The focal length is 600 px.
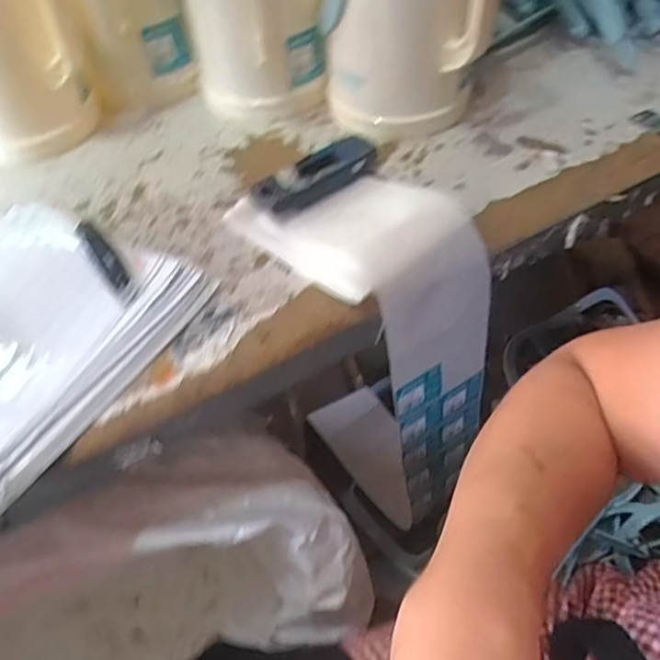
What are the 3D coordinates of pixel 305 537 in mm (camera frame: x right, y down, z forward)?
(-21, 181, 527)

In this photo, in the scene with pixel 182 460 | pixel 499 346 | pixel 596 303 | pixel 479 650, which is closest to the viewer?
pixel 479 650

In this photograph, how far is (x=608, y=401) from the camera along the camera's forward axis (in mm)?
318

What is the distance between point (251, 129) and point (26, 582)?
1.641 ft

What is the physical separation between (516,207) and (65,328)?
1.332 ft

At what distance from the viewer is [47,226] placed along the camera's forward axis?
0.547 meters

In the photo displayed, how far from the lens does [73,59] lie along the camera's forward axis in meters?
0.662

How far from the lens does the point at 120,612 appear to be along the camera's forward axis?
691 millimetres

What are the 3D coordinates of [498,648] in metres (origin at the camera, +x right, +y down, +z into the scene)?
(0.056, 0.106, 0.202)

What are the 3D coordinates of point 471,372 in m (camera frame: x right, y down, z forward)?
(0.145, 0.044, 0.621)

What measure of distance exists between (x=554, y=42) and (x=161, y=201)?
0.516 m

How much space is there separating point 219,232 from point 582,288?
95.0 cm

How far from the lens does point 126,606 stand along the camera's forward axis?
69.4 centimetres

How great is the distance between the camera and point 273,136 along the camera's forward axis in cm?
67.3

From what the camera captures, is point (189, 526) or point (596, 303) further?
point (596, 303)

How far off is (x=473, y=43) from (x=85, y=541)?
554 millimetres

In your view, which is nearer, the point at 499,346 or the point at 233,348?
the point at 233,348

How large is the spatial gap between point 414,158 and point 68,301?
0.352m

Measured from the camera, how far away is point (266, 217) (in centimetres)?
55.4

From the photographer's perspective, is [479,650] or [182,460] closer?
[479,650]

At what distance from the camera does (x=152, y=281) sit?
19.31 inches

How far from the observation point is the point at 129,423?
427mm

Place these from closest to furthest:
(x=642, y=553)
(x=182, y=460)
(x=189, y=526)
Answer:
(x=189, y=526)
(x=182, y=460)
(x=642, y=553)
